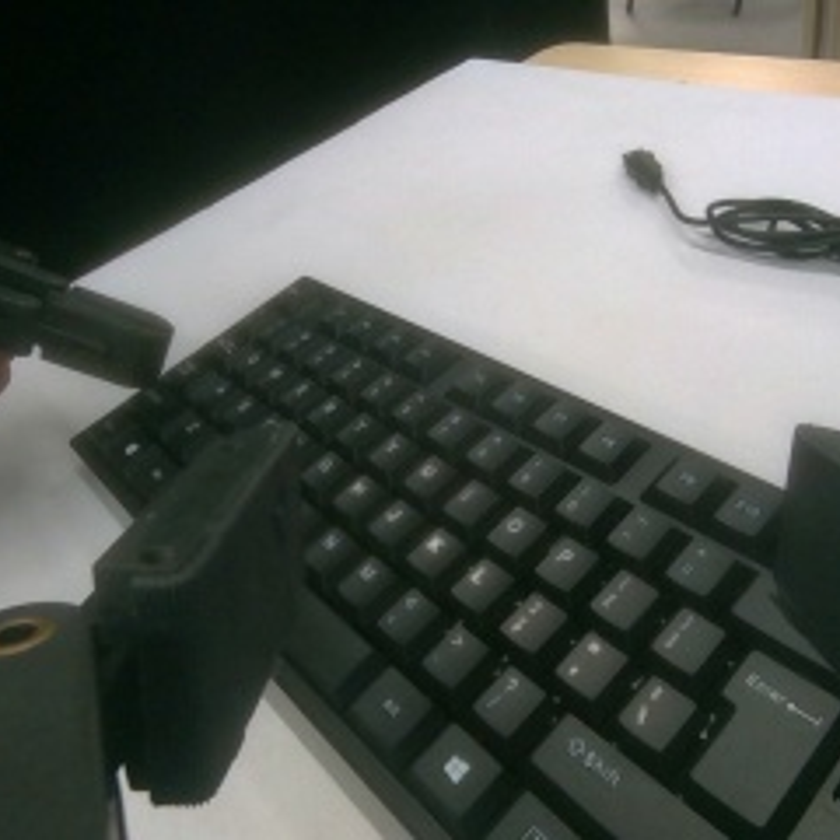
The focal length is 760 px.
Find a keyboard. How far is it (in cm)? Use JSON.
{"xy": [551, 673], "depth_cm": 18.3}
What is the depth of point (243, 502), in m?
0.080
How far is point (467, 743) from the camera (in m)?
0.175
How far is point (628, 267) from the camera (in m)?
0.339
